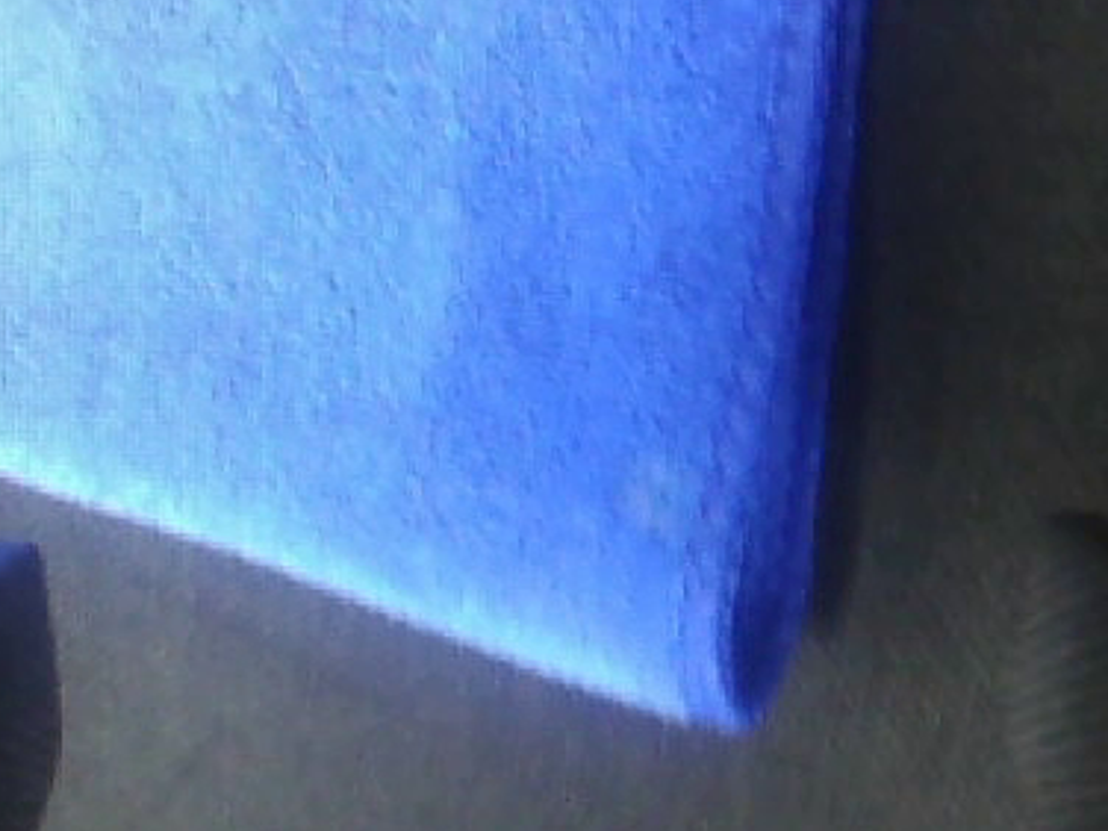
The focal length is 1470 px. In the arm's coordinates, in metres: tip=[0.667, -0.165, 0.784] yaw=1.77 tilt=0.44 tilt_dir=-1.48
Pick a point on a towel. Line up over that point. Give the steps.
Towel: at (219, 69)
Going straight down, the gripper lands at: (638, 489)
Error right in the picture ≈ -0.053 m
Error up in the picture ≈ 0.036 m
Picture right, in the arm's axes = (cos(yaw), sin(yaw)) = (cos(1.77), sin(1.77)) = (-0.198, 0.980)
Picture up, in the arm's axes = (-sin(yaw), cos(yaw)) = (-0.980, -0.198)
Move = error right * picture right + error up * picture up = -0.053 * (-0.198, 0.980) + 0.036 * (-0.980, -0.198) = (-0.025, -0.059) m
Target = tip + move = (0.667, -0.165) + (-0.025, -0.059) = (0.642, -0.224) m
Distance to move = sqrt((-0.025)^2 + (-0.059)^2) = 0.064 m
Lined up before the move (within 0.02 m)? 0.064 >= 0.02, so no
